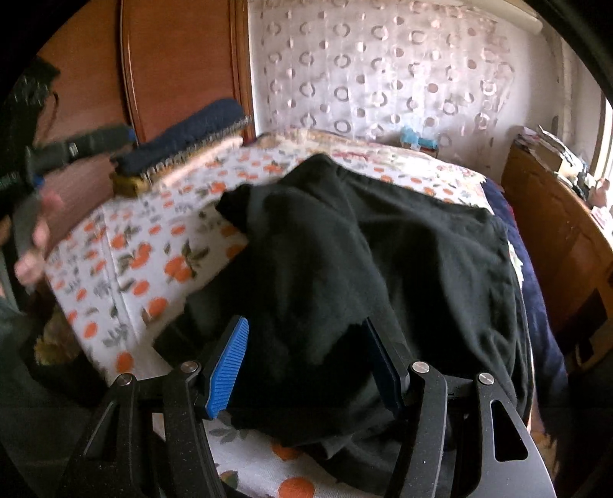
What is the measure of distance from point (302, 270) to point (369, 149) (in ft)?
4.180

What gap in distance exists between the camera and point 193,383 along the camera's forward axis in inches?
2.66

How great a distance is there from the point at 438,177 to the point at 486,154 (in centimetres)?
111.8

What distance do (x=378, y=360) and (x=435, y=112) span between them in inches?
83.65

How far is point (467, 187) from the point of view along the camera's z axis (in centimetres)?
96.0

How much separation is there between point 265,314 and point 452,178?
1.261 meters

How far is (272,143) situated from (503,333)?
128.9 centimetres

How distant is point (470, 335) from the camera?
0.412ft

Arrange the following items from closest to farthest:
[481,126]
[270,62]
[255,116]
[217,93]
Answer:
[217,93], [481,126], [270,62], [255,116]

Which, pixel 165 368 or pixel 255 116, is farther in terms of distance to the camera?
pixel 255 116

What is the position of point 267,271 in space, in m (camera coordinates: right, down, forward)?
(-0.022, 0.006, 0.146)

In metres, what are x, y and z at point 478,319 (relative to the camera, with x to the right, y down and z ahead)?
(0.128, 0.042, 0.140)

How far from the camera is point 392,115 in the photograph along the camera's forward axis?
1630 millimetres

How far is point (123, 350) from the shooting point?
14.2 cm

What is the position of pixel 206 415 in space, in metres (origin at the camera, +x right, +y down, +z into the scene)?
(-0.030, 0.047, 0.058)

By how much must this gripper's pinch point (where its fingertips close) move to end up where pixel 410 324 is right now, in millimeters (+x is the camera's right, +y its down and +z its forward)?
(72, 6, 21)

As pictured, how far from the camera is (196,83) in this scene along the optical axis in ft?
2.555

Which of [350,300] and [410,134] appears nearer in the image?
[350,300]

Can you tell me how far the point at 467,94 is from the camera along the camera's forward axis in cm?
120.3

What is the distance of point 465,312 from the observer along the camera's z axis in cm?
14.1

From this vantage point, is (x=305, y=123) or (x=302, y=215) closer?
(x=302, y=215)

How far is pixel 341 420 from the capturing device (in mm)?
93

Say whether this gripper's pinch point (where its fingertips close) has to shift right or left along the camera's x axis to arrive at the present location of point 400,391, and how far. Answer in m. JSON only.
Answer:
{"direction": "right", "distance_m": 0.030}

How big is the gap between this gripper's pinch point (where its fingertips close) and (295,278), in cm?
3.0

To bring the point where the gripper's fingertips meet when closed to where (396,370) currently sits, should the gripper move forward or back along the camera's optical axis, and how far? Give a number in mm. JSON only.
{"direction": "back", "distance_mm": 57}

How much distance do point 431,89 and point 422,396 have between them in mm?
2133

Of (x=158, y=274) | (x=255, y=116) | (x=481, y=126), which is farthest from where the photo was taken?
(x=255, y=116)
